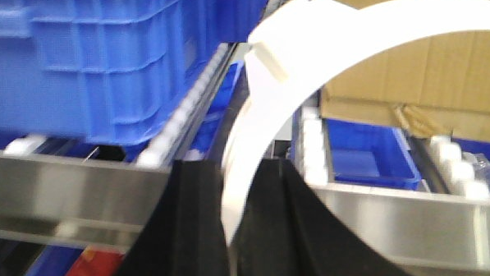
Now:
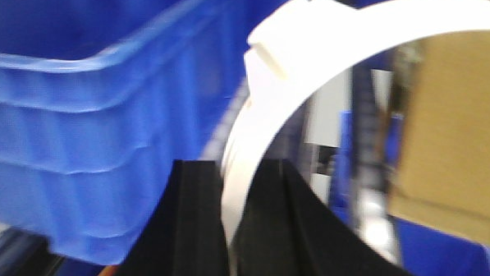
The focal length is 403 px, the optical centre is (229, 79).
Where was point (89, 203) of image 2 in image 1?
[121, 95]
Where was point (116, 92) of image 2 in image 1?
[141, 15]
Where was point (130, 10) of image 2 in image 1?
hidden
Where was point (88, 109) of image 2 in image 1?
[125, 23]
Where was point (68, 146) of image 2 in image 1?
[110, 51]
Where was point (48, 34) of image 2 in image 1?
hidden
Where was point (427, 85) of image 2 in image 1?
hidden
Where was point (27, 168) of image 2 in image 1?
[78, 73]
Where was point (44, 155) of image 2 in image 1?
[92, 60]
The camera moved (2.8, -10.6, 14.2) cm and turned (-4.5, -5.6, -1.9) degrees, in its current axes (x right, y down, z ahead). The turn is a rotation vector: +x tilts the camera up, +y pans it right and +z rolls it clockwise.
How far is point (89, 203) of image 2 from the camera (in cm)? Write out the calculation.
Match in image 1: (121, 95)
Lens distortion: small
Without the rotation = (121, 95) rotated by (4.5, 5.6, 1.9) degrees = (162, 60)
Shift in y = 60 - 203 = -143 px
Pixels from centre = 60 - 79 = -19 px
Depth = (focal length · move down - pixels from centre · move ahead) / shift = (403 · (-10.6) - (-19) · 14.2) / (-143) = (-4271.8 - (-269.8)) / (-143) = -4002 / (-143) = 28.0 cm
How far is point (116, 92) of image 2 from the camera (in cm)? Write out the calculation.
Match in image 1: (141, 15)
Lens distortion: small
Without the rotation = (141, 15) rotated by (4.5, 5.6, 1.9) degrees = (183, -19)
Shift in y = -19 - 92 = -111 px
Pixels from centre = -19 - 79 = -98 px
Depth = (focal length · move down - pixels from centre · move ahead) / shift = (403 · (-10.6) - (-98) · 14.2) / (-111) = (-4271.8 - (-1391.6)) / (-111) = -2880.2 / (-111) = 25.9 cm
